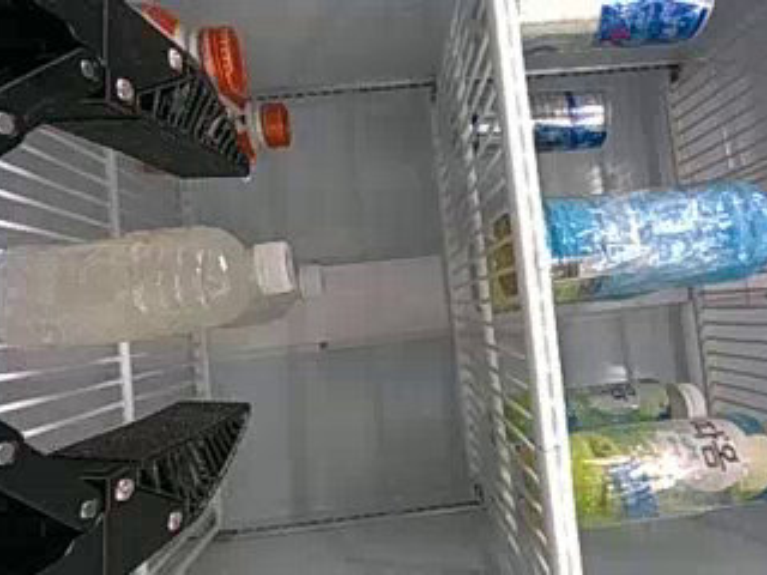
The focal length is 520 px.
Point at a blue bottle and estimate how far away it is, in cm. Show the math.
Position in the image: (643, 243)
Opposite edges: (685, 191), (694, 284)
Size in pixels = √((694 - 685)² + (284 - 191)²) = 93 px
Real size ≈ 5.8 cm
Distance = focal length × real size / size in pixels = 520 × 5.8 / 93 = 32.4 cm
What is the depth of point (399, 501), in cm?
57.3
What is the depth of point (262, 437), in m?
0.582
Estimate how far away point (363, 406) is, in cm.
58.8
